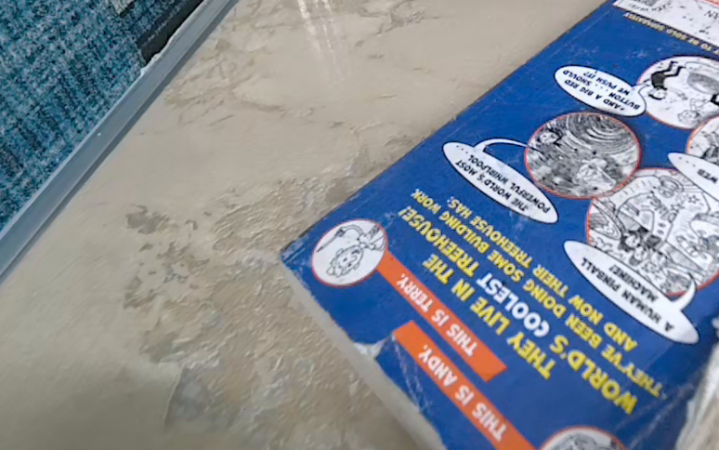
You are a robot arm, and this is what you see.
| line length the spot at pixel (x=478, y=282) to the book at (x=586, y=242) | 3 centimeters |
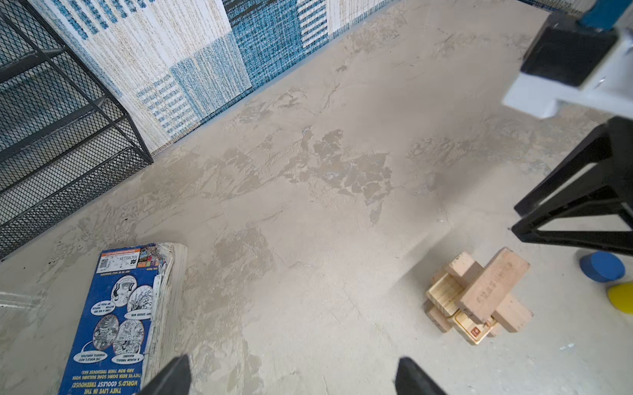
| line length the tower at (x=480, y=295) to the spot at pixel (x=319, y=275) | 18 centimeters |
